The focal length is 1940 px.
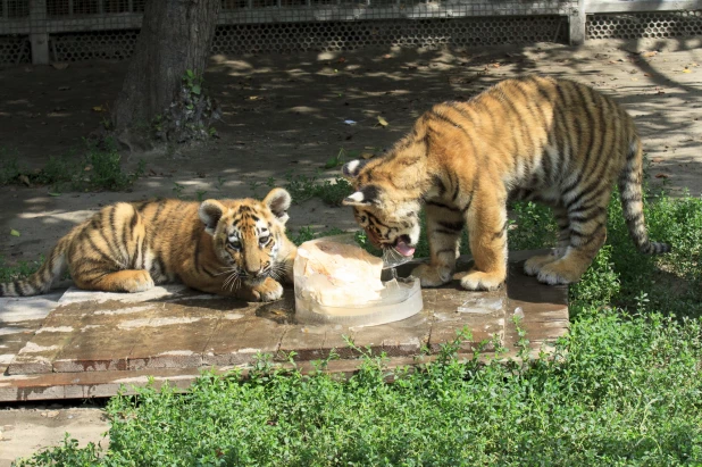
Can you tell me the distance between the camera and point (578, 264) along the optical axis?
1084 centimetres

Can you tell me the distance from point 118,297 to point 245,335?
152 cm

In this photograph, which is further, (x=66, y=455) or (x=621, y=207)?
(x=621, y=207)

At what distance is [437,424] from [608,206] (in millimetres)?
4493

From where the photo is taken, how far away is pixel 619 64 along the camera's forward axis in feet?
77.4

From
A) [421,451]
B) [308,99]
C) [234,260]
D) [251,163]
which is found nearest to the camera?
[421,451]

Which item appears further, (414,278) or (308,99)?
(308,99)

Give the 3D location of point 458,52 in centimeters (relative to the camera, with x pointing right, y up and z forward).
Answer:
(139, 234, 2512)

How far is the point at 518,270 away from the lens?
11398mm

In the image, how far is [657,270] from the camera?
1206 cm

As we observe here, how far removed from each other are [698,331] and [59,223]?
715 cm

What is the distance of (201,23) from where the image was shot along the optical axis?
1887cm

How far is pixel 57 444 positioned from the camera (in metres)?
8.66

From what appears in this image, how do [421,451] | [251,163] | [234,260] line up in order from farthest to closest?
[251,163] → [234,260] → [421,451]

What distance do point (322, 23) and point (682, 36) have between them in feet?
15.4

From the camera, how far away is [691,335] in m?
9.65

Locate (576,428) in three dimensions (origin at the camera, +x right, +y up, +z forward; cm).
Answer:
(89, -77, 768)

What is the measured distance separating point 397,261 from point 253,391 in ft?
6.95

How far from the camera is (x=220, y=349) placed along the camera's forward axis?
9.55 meters

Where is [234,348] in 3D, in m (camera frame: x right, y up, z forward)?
(-0.57, -0.57, 9.55)

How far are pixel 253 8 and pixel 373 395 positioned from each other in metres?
16.8

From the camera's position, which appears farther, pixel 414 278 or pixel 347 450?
pixel 414 278

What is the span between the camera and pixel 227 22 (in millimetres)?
25016
